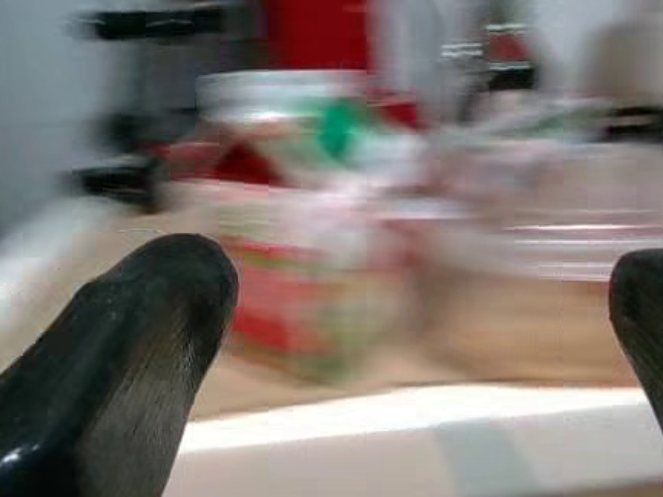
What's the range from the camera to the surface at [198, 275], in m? 0.090 m
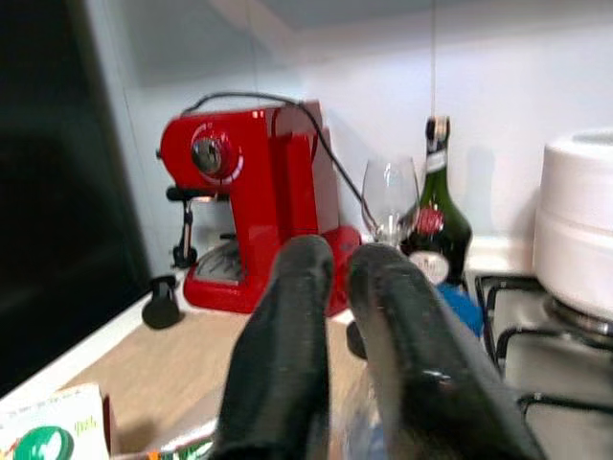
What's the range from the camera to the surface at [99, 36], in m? 0.752 m
